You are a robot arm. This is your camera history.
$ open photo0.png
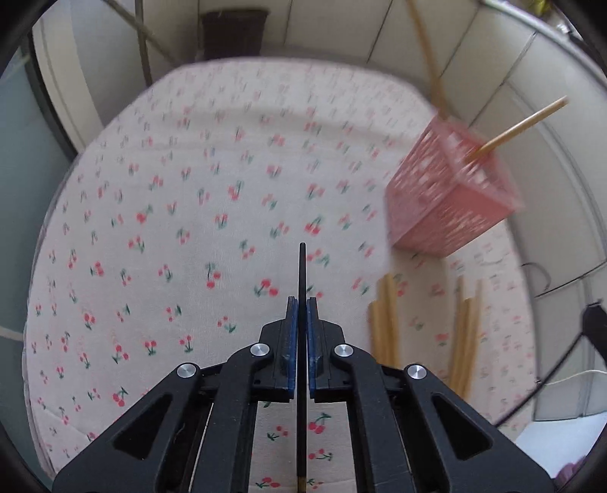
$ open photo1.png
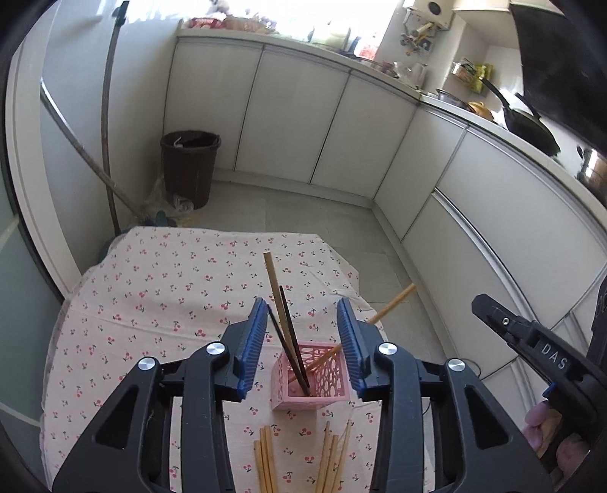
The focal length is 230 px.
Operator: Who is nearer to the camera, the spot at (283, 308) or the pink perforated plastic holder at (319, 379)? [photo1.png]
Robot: the spot at (283, 308)
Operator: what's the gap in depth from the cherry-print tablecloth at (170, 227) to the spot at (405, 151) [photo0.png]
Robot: It's 8.9 cm farther away.
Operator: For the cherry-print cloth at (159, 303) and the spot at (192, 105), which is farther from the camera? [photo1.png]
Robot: That would be the spot at (192, 105).
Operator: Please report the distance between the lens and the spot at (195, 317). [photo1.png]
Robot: 33.9 cm from the camera.
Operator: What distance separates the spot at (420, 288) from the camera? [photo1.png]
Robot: About 93.8 cm from the camera.
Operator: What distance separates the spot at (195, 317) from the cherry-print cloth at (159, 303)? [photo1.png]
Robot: Estimated: 6.8 cm.
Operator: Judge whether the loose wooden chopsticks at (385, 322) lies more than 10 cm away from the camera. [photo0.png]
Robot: Yes.
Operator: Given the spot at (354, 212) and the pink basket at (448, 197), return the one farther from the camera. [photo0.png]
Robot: The spot at (354, 212) is deeper.
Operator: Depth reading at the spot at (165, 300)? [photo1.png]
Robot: Roughly 33.7 cm.
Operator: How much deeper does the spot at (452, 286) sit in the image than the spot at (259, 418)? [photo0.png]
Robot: by 6.8 cm
